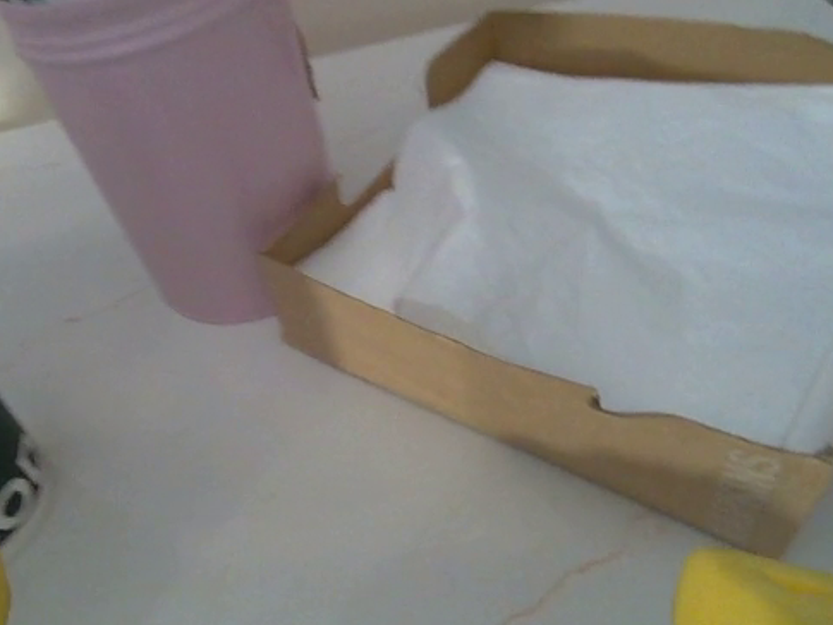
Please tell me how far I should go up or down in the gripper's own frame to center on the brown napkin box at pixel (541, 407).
In the gripper's frame, the vertical correction needed to align with the brown napkin box at pixel (541, 407) is 44 millimeters down.
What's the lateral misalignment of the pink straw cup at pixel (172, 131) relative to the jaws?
I'd say 62 millimeters to the left.
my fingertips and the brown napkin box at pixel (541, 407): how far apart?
138 millimeters.
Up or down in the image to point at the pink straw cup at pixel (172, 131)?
Shift up, then it points at the pink straw cup at pixel (172, 131).
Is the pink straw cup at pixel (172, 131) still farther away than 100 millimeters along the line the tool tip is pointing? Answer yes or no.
yes
